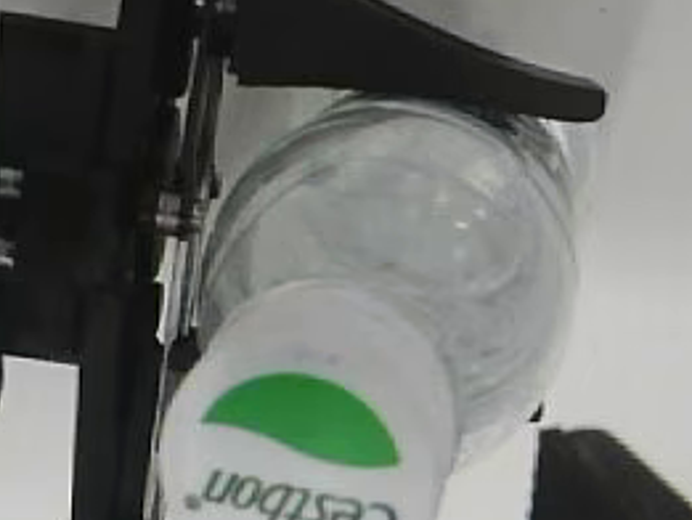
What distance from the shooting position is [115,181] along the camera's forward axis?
0.219m

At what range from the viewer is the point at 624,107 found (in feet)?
0.969

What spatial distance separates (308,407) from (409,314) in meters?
0.019

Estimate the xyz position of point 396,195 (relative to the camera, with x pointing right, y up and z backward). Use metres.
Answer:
(0.007, 0.010, -0.191)

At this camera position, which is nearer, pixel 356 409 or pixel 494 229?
pixel 356 409

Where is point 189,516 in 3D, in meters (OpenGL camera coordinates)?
(-0.018, -0.029, -0.147)

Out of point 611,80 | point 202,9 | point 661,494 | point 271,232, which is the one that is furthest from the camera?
point 611,80

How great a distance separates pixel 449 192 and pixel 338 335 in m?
0.058

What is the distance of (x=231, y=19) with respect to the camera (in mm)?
232

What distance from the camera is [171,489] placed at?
147 mm

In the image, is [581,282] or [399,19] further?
[581,282]

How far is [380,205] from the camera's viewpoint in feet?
0.622

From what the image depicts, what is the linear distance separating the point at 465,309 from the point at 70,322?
77 mm

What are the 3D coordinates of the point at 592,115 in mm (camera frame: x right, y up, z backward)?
(46, 27, -245)

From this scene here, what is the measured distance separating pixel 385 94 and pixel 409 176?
0.146 feet

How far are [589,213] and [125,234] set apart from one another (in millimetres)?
122

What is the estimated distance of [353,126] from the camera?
20.5 centimetres

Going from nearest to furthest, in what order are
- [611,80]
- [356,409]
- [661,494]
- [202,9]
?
[661,494] → [356,409] → [202,9] → [611,80]

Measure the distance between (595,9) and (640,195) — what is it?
0.043 m

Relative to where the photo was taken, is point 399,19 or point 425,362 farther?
point 399,19

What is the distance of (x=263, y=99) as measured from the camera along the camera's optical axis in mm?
308

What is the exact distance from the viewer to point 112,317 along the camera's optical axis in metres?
0.234

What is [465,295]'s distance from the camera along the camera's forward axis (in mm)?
192
